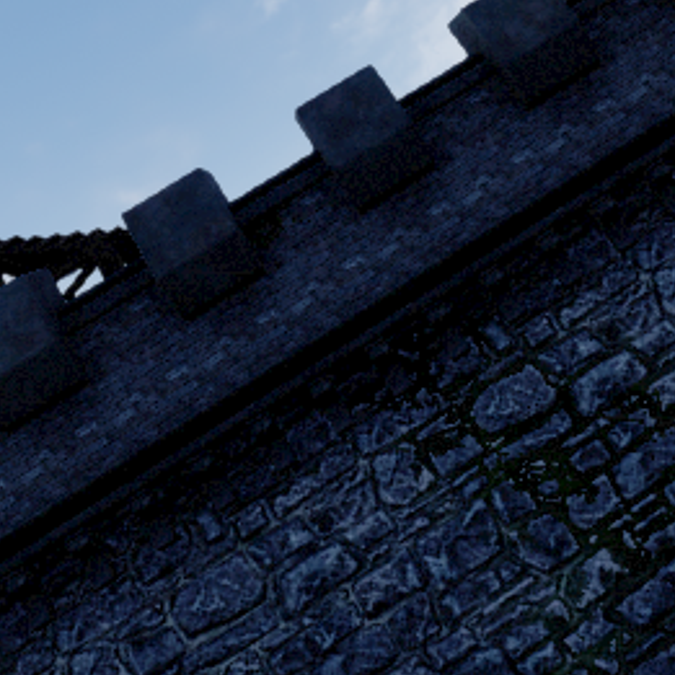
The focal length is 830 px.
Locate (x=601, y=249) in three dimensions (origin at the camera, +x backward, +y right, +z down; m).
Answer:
(-12.17, 4.05, -1.36)

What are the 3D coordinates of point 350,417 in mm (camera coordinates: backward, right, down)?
(-12200, 250, 1111)

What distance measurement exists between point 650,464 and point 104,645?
26.6 ft

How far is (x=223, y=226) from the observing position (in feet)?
39.8

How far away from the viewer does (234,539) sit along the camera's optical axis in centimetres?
1240

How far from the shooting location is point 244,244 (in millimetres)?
12134

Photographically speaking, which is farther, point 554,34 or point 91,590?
point 91,590

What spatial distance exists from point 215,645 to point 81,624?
6.46 ft

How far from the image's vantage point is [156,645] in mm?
12343

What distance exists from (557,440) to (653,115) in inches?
201

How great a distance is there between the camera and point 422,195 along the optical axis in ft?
40.2

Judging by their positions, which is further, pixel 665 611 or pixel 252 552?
pixel 252 552

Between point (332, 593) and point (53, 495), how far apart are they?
4.19 meters

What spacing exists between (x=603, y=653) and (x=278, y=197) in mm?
7900

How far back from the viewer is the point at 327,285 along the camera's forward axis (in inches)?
483

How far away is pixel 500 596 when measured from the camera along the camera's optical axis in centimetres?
1164

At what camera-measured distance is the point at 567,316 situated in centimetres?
1210

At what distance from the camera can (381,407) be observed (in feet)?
40.5

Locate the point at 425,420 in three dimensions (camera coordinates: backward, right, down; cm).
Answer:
(-1221, 135, 116)

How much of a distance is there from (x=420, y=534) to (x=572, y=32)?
7710 mm
